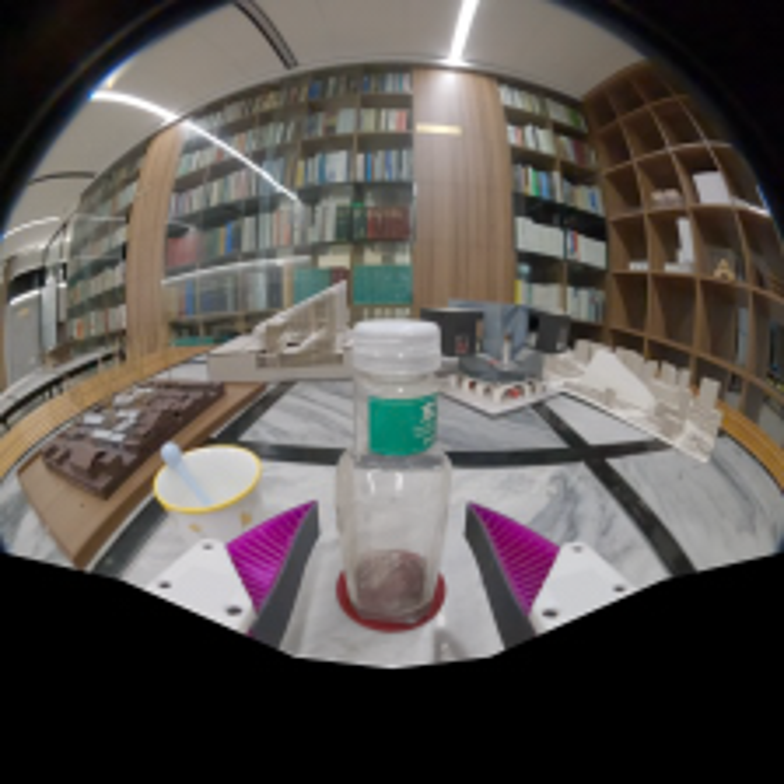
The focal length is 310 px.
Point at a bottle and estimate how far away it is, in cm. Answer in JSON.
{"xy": [393, 484], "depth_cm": 14.2}
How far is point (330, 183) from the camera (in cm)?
186.8
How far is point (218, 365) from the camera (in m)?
0.70
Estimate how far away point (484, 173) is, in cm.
178.4
